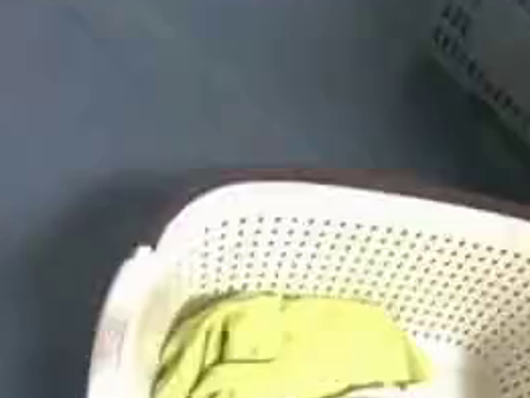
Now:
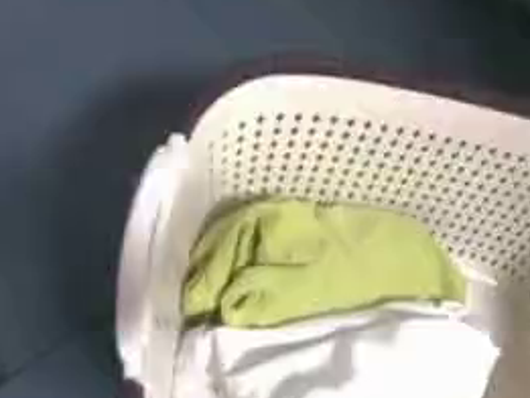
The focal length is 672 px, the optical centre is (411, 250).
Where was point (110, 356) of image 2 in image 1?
out of view
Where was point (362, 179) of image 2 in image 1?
[325, 272]
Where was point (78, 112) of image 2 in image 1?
[49, 221]
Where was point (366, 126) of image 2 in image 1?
[326, 224]
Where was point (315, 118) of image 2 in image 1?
[277, 220]
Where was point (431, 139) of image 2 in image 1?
[389, 232]
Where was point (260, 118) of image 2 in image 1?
[225, 223]
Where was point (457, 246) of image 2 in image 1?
[422, 330]
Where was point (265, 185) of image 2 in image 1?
[231, 283]
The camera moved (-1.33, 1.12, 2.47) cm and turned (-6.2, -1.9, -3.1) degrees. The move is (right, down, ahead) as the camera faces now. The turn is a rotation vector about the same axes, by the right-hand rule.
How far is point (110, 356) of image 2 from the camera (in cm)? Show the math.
Match in image 1: out of view, so can't triangulate
Depth by eye ≈ 50.2 cm
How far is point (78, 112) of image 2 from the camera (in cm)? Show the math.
Match in image 1: (49, 221)
Lens distortion: small
With the camera's turn undone = (49, 221) rotated by (6.2, 1.9, 3.1) degrees = (77, 130)
Parallax in y = 130 - 112 = 18 px
Pixels from centre = 130 - 250 = -120 px
Depth = (focal length * move down - pixels from centre * move ahead) / parallax = (672 * 1.12 - (-120) * 2.47) / 18 = (752.64 - (-296.4)) / 18 = 1049.04 / 18 = 58.3 cm
